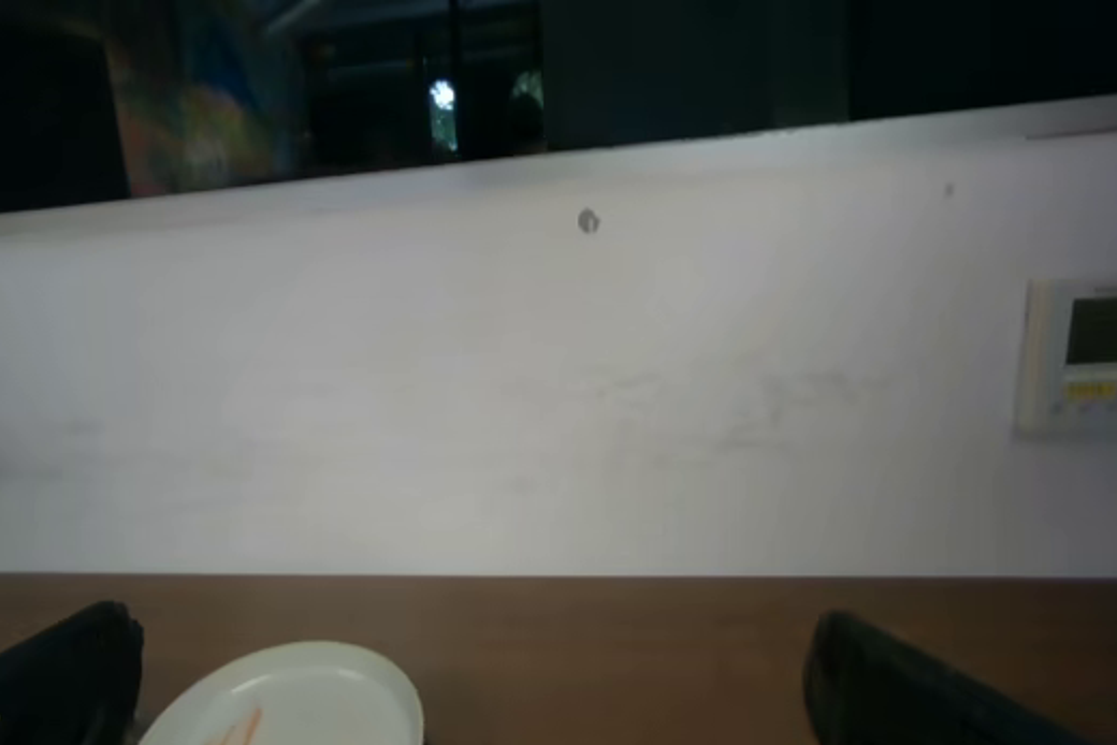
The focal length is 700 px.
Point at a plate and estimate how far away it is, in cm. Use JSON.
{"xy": [286, 711], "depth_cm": 48.8}
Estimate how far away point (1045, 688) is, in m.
0.477
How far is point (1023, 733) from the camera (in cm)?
6.1
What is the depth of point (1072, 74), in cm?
54.2
